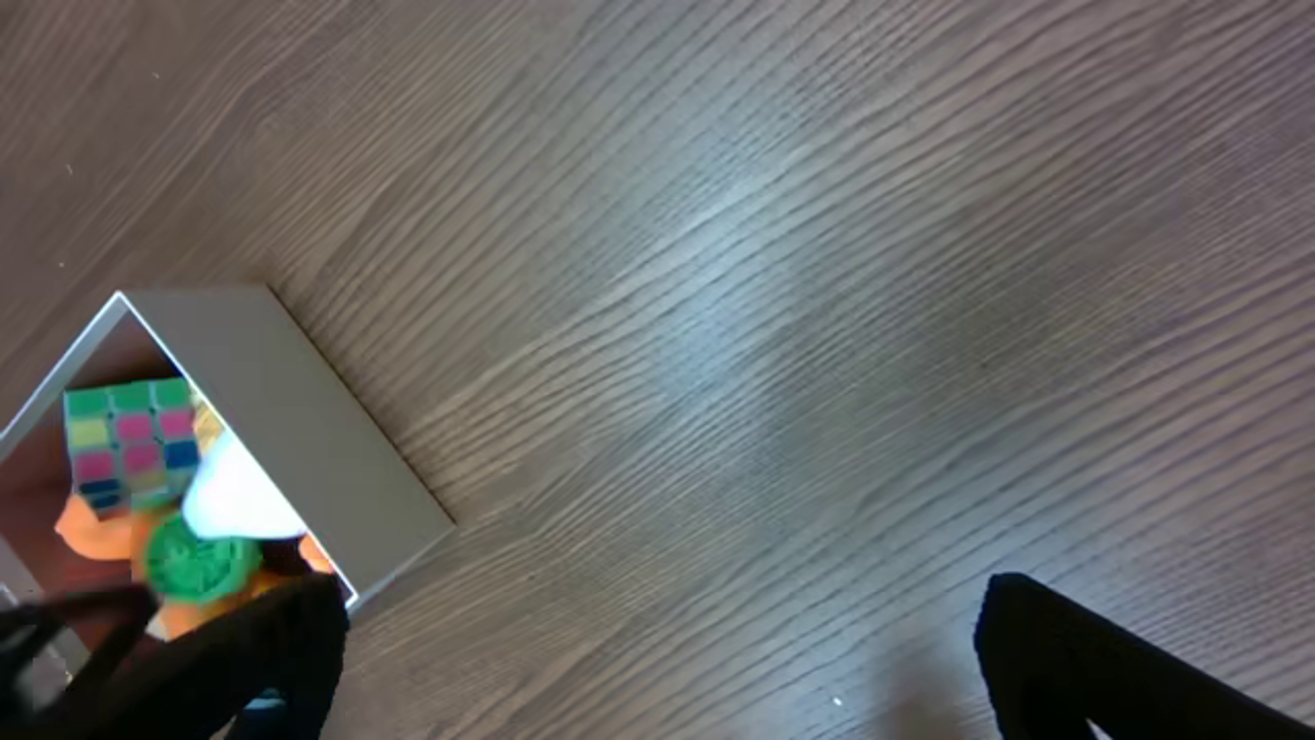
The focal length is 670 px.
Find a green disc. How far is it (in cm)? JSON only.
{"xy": [198, 568], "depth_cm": 36.9}
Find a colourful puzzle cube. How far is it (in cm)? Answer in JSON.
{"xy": [134, 455], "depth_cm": 36.6}
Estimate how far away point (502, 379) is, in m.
0.378
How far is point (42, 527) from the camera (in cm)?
39.4
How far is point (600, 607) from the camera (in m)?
0.386
